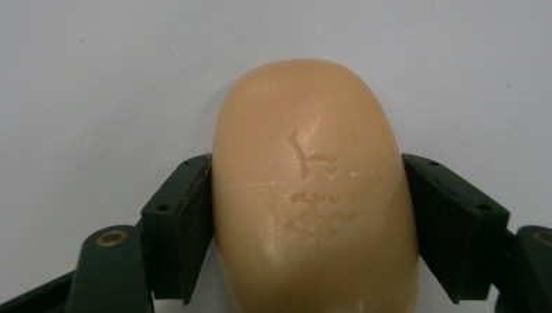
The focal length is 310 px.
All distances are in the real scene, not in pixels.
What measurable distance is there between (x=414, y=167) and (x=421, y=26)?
0.074 meters

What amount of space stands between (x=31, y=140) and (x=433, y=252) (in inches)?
5.47

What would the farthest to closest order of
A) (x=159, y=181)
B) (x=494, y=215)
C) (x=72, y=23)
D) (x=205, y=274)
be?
(x=72, y=23) > (x=159, y=181) > (x=205, y=274) > (x=494, y=215)

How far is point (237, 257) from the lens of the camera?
7.2cm

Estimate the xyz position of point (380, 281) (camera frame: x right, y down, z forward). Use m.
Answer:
(0.024, 0.029, 0.071)

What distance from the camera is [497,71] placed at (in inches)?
4.73

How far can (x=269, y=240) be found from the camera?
2.78 inches

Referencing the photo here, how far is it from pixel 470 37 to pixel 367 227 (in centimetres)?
10.2

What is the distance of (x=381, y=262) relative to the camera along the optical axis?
7.1 centimetres

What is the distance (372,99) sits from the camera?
0.089 m

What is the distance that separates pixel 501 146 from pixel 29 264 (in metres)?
0.169

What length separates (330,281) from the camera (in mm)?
69

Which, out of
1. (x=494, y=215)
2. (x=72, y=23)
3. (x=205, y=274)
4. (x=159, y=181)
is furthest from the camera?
(x=72, y=23)

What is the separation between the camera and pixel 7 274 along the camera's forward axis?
99 millimetres

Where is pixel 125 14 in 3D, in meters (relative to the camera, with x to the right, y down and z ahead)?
(-0.064, -0.060, 0.129)

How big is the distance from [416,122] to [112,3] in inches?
5.32

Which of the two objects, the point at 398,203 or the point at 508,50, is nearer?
the point at 398,203

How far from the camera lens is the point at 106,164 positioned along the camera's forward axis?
11.0cm

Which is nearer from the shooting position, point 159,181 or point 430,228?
point 430,228

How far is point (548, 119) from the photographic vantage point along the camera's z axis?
11.4 cm

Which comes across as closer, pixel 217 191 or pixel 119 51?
pixel 217 191

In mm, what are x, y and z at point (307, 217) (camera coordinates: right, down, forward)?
(7, 14, 72)

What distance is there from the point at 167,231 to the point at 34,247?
7.0cm
